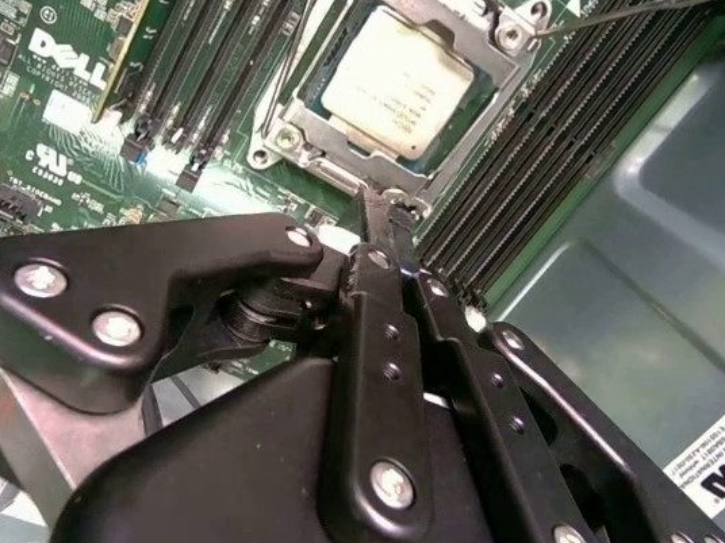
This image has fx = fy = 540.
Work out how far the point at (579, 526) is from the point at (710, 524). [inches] It's about 1.4 in.
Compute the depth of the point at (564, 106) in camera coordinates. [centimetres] I'd estimate 19.7 cm.
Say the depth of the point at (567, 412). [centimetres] Close to 10.9 cm.
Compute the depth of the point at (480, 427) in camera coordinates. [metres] That's 0.086 m.
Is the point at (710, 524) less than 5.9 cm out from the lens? no
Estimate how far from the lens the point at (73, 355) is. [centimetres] Somewhere near 6.2 cm.
